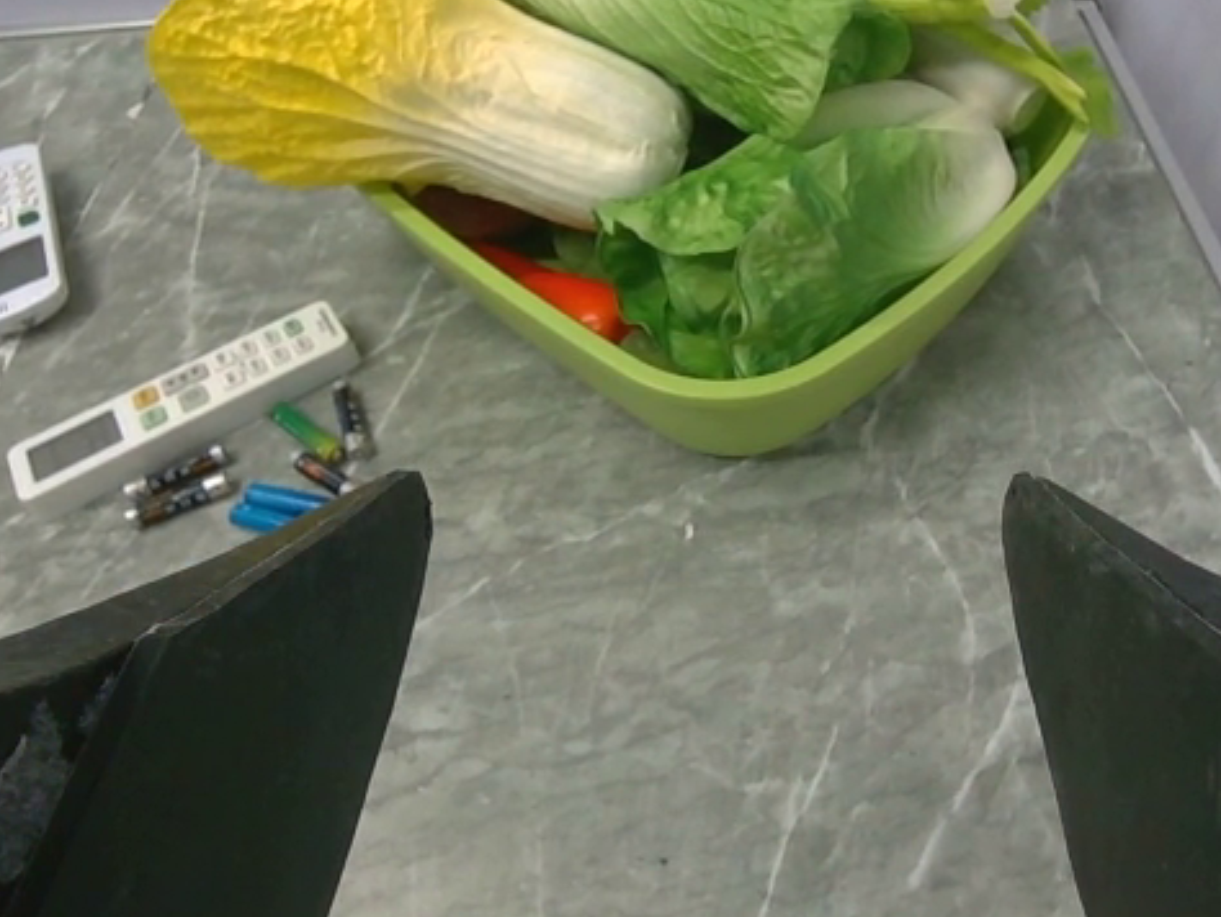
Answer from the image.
[request] Does the white remote located at (163, 421) stretch wider than 0.6 inches?
[reply] Yes.
[request] How far is the battery located at (215, 459) from where the picture was taken? I need it in inches. Reply in plain English.
[reply] Somewhere near 17.7 inches.
[request] the depth at the white remote located at (163, 421)? I need it in inches. Reply in plain English.
[reply] Roughly 17.5 inches from the viewpoint.
